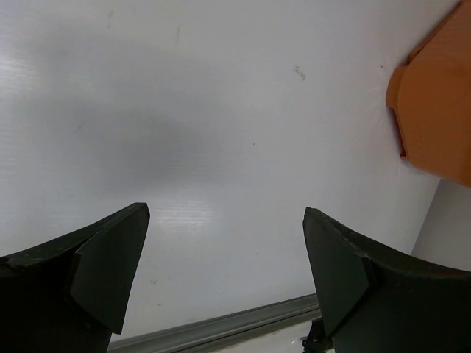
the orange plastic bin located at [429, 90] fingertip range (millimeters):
443
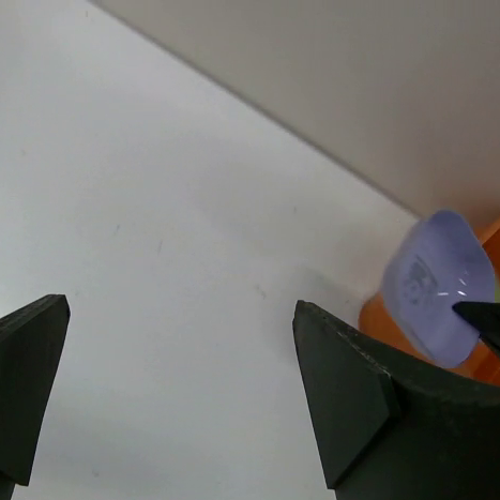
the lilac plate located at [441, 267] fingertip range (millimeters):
416
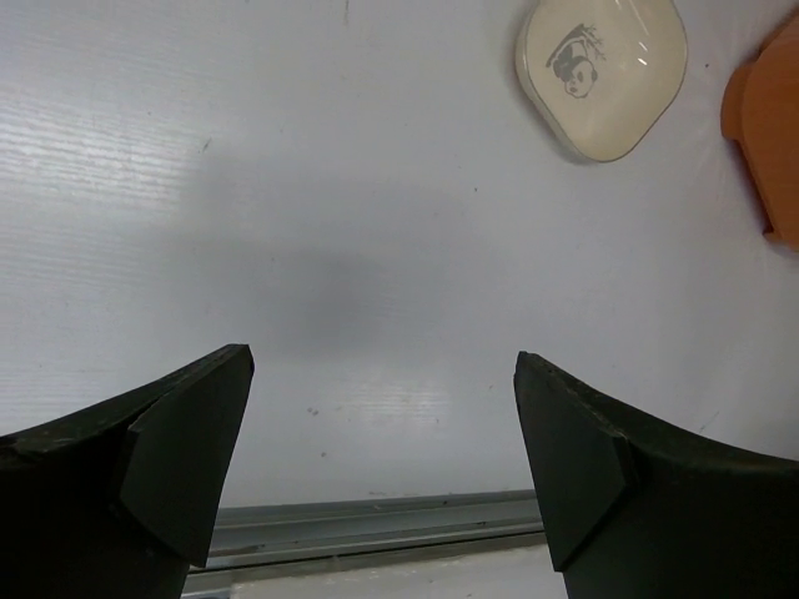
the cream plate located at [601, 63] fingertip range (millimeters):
391
